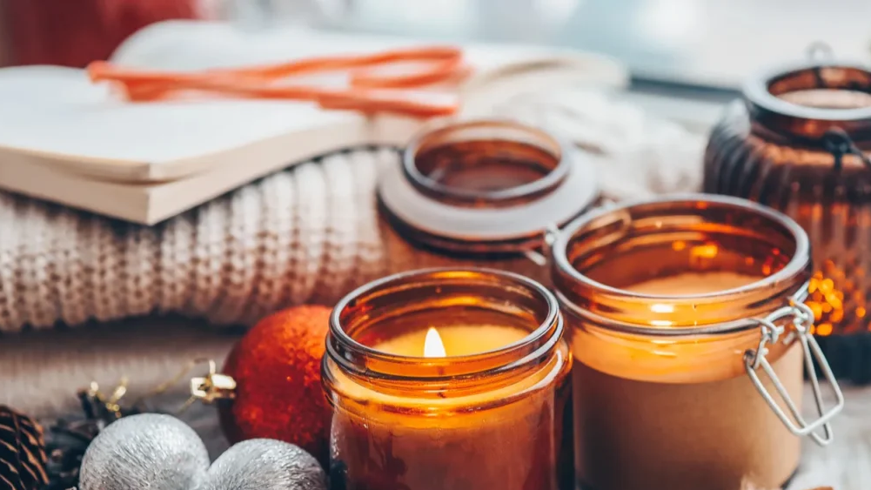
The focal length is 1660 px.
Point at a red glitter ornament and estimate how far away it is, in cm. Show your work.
Location: (281, 381)
Endpoints: (274, 439), (290, 308)
Apparent size = √((290 − 274)² + (439 − 308)²) = 132 px
Actual size ≈ 4.6 cm
Distance = focal length × actual size ÷ apparent size = 1660 × 4.6 ÷ 132 = 57.8 cm
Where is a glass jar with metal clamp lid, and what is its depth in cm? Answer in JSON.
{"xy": [691, 349], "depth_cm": 54.9}
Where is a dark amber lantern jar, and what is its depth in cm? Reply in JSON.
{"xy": [851, 204], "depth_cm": 62.7}
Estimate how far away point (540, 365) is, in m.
0.52
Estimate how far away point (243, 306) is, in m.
0.64
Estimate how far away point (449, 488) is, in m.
0.52
